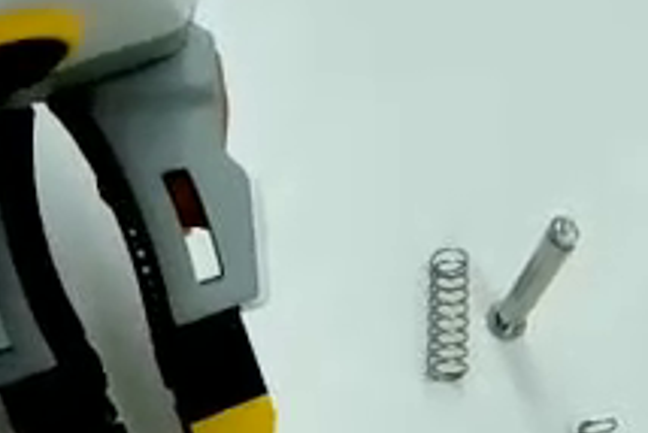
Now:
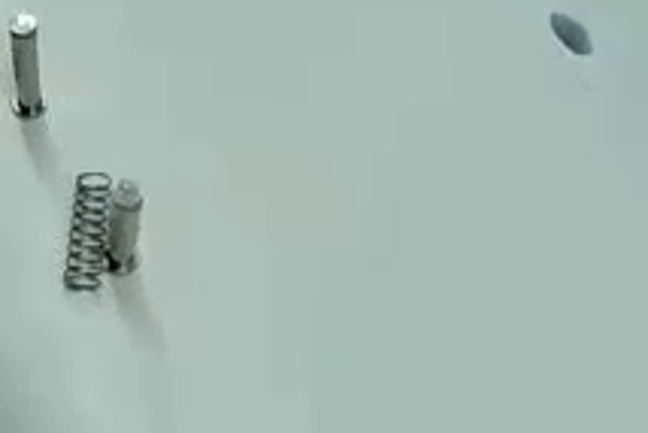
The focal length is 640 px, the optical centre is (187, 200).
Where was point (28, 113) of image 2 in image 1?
[506, 331]
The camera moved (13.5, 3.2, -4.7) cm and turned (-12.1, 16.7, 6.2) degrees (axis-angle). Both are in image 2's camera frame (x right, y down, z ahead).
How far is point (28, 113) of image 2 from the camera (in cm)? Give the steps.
In image 1: (506, 331)
Lens distortion: too large to triangulate
Depth ≈ 30.0 cm
